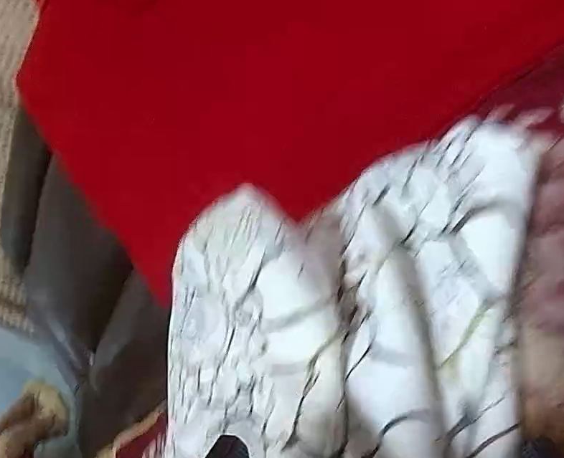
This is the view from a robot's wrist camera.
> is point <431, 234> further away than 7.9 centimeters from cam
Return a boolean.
true
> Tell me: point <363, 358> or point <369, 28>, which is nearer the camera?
point <363, 358>
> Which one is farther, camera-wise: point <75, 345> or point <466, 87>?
point <75, 345>
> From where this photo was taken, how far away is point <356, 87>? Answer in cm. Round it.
approx. 31 centimeters
